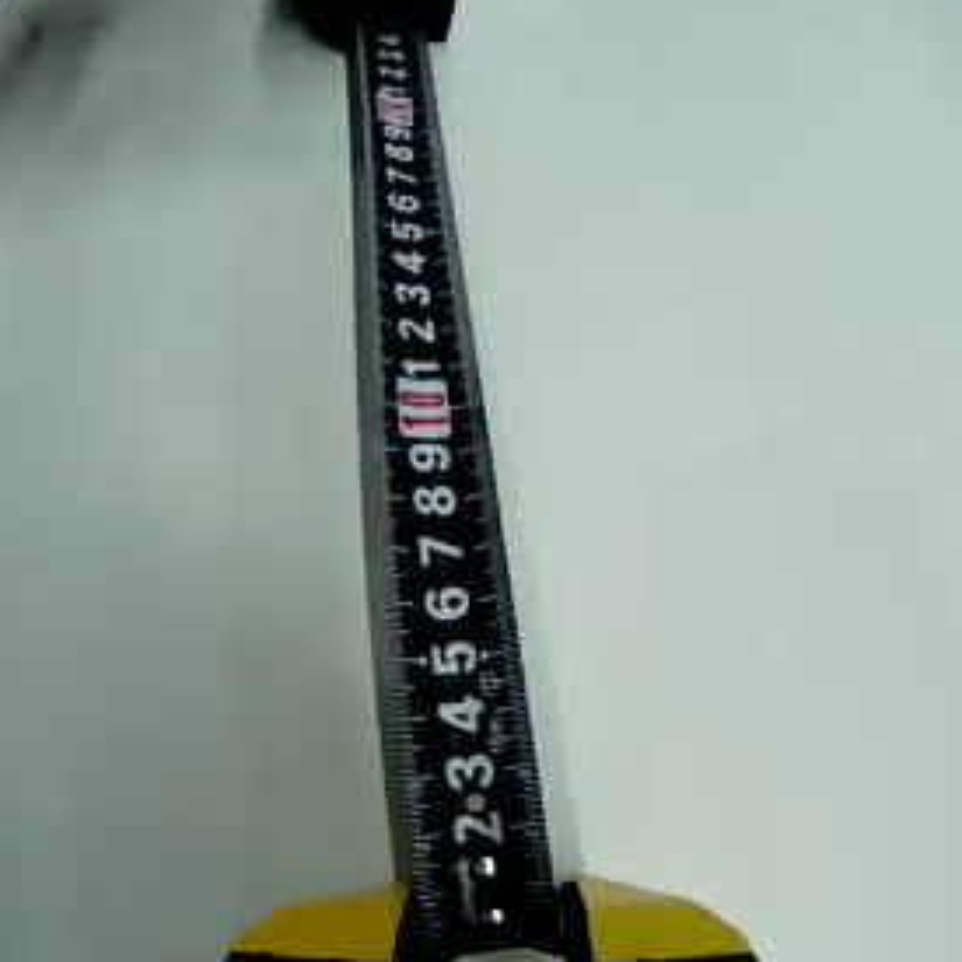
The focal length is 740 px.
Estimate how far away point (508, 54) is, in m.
0.201
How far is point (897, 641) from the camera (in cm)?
13.9
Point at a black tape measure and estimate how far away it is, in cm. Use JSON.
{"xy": [453, 676], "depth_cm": 12.3}
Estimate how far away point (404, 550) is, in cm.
12.9
